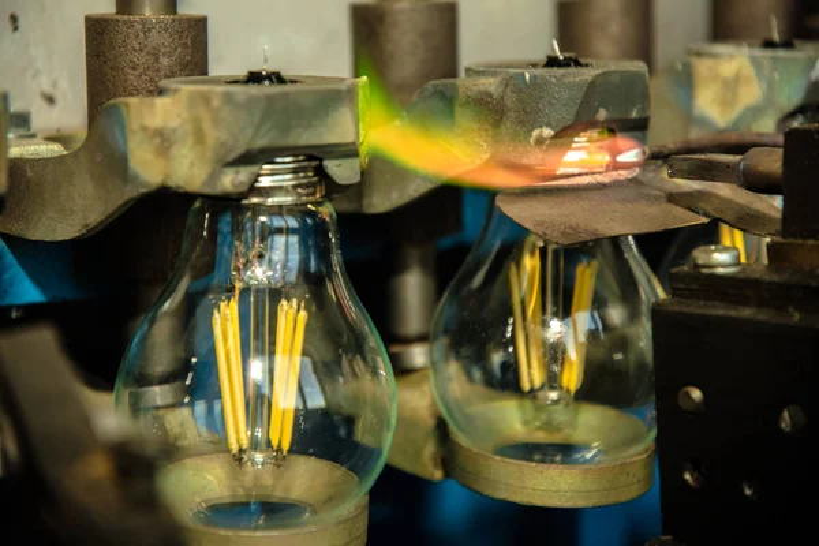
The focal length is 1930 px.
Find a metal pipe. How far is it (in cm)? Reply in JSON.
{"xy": [412, 291], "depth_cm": 51.5}
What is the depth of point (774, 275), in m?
0.350
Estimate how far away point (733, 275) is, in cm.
35.3
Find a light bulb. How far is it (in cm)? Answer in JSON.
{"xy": [261, 365], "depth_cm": 39.6}
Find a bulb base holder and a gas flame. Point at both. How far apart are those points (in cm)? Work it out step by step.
Bulb base holder: pixel (549, 478), depth ≈ 44.4 cm
Gas flame: pixel (477, 153), depth ≈ 43.5 cm
Offset in the image plane ≈ 7.6 cm
Depth offset = 44.4 - 43.5 = 0.9 cm
Distance = sqrt(offset in the image plane^2 + depth offset^2) = sqrt(7.6^2 + 0.9^2) = 7.7 cm
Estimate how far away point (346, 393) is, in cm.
39.9
